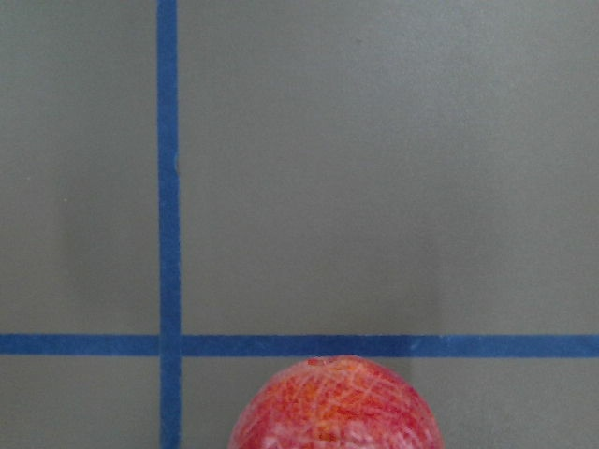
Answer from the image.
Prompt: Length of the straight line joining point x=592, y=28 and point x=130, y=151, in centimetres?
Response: 21.8 cm

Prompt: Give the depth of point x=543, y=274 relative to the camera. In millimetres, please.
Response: 187 mm

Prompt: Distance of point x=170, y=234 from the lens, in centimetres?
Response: 20.2 cm

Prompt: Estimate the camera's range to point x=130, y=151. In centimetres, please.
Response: 20.6 cm

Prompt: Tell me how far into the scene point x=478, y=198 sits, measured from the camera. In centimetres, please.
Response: 19.1 cm

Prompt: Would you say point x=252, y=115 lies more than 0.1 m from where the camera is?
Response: yes

